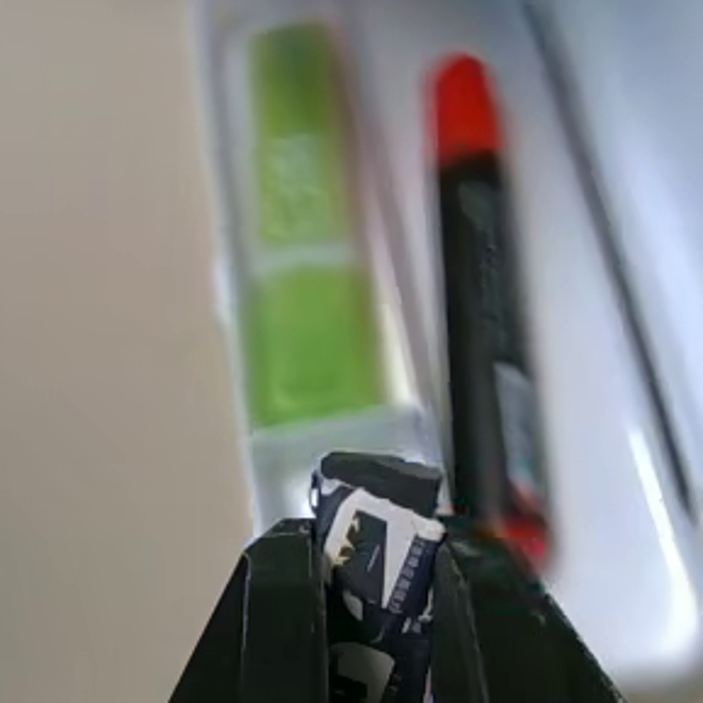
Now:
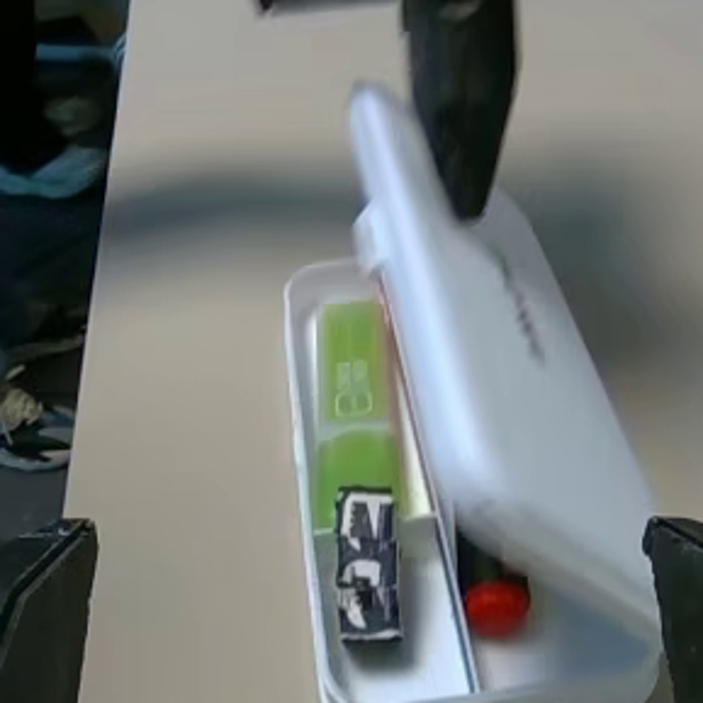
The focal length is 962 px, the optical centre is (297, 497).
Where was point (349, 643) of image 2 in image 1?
hidden
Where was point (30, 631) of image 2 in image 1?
on the gripper
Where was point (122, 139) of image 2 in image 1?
out of view
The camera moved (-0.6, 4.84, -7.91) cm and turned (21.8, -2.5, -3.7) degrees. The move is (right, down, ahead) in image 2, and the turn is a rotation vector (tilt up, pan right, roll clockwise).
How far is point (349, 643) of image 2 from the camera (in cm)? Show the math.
In image 1: hidden, so can't triangulate
Estimated depth ≈ 23.8 cm
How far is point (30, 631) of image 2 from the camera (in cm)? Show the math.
In image 1: it moves with the camera, so can't triangulate
Estimated depth ≈ 9.8 cm
